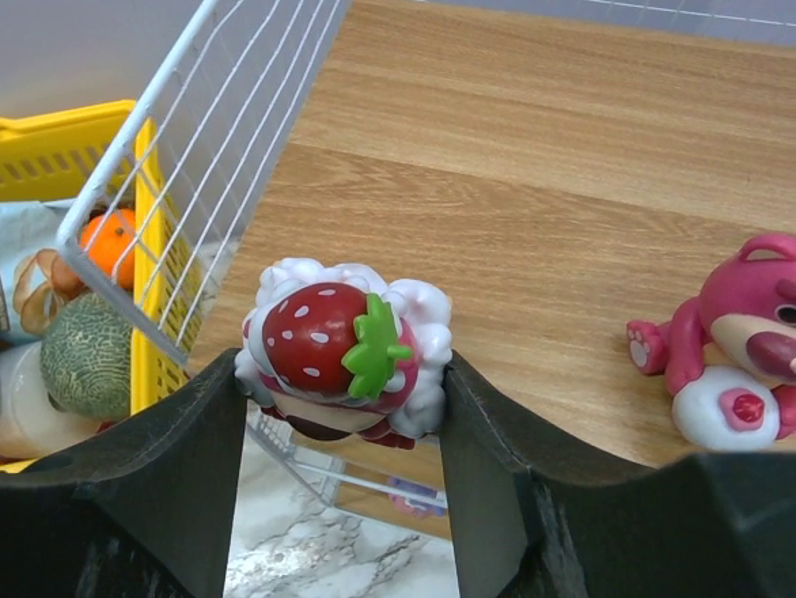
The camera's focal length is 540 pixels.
depth of the pink strawberry-topped bear figurine seen at x=344, y=355:
111 mm.
the red strawberry distance (gripper tips):
39 mm.
